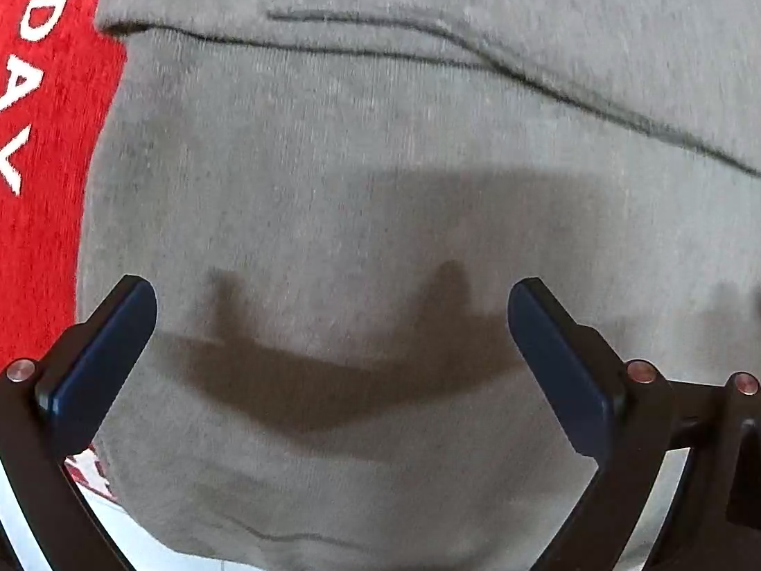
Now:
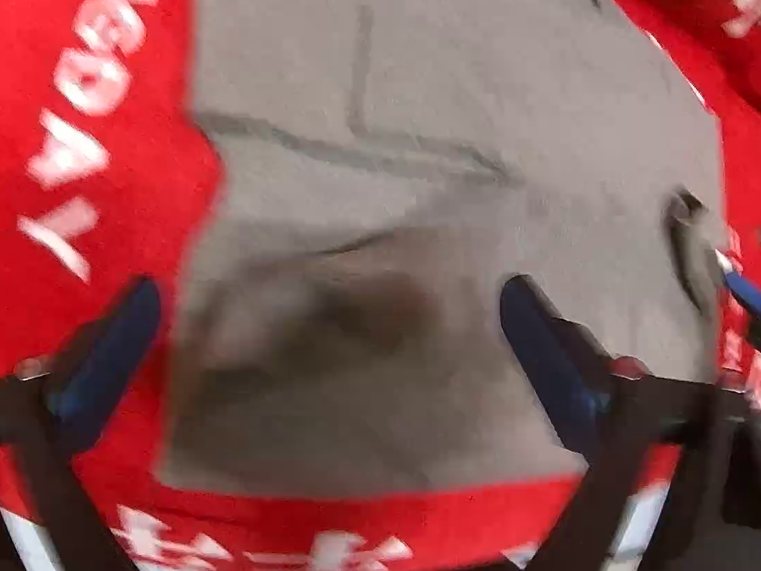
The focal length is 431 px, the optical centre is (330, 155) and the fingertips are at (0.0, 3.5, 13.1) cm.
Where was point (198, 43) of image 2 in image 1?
out of view
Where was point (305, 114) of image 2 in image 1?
[212, 6]
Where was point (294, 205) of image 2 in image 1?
[197, 97]
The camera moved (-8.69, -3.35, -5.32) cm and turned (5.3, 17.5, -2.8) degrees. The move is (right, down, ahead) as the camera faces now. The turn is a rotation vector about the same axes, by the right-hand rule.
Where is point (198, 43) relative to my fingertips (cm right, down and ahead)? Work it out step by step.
Same point in image 1: out of view, so can't triangulate
Depth by eye: about 20.8 cm
Right of the camera: about -6.8 cm
Down from the camera: about -5.7 cm
Offset = (right, down, depth) - fingertips = (-6.8, -5.7, 20.8) - (0.0, 3.5, 13.1) = (-6.8, -9.2, 7.7) cm
If I closed now, would that point be between the fingertips? no
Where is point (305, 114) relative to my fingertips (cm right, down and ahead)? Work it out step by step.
Same point in image 1: (212, 6)
Lens distortion: small
Corrected for the turn = (212, 6) rotated by (-5.3, -17.5, 2.8) degrees = (66, 22)
Shift in x = 66 - 305 = -239 px
Pixels from centre = 66 - 330 = -264 px
Depth = (focal length * move right - pixels from centre * move ahead) / shift = (431 * (-8.69) - (-264) * (-5.32)) / (-239) = (-3745.39 - 1404.48) / (-239) = -5149.87 / (-239) = 21.5 cm
Right of the camera = (x - centre x) * depth / focal length = (305 - 330) * 21.5 / 431 = -1.2 cm
Down from the camera = (y - centre y) * depth / focal length = (114 - 155) * 21.5 / 431 = -2.0 cm
Offset = (right, down, depth) - fingertips = (-1.2, -2.0, 21.5) - (0.0, 3.5, 13.1) = (-1.2, -5.5, 8.4) cm
If I closed now, would that point be between the fingertips? no
